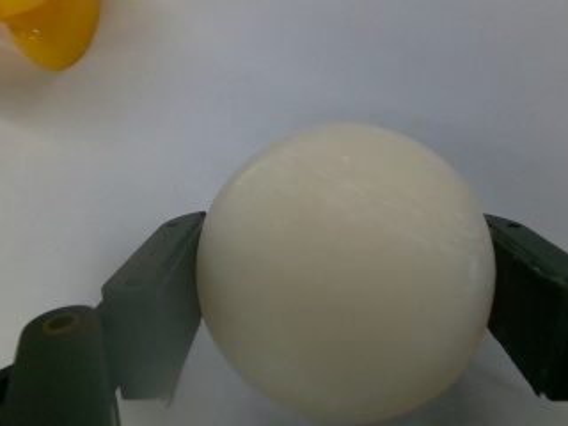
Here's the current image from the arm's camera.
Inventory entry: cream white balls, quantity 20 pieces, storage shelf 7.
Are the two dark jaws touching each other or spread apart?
The two dark jaws are spread apart, with a round object between them.
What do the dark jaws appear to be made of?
The dark jaws appear to be made of rigid plastic.
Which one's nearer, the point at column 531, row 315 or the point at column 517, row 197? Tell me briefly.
Looks like the point at column 531, row 315.
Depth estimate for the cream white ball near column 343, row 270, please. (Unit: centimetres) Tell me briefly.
Depth: 7.4 centimetres.
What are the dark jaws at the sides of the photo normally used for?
Gripping and holding objects
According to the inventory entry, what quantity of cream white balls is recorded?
The inventory entry records a quantity of 20 pieces.
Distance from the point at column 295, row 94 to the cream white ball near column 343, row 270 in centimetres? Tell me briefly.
They're about 9.2 centimetres apart.
